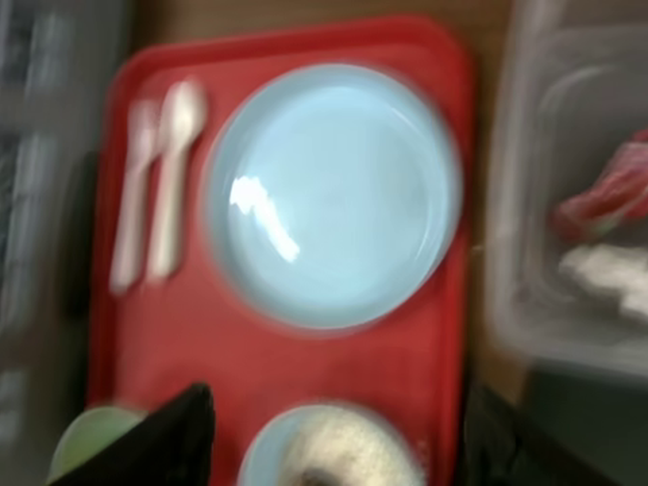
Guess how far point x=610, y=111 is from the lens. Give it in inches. 10.2
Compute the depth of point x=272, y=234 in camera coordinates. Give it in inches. 13.2
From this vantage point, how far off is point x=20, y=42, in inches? 12.8
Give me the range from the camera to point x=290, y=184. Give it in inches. 13.1
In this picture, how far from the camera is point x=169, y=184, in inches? 14.3
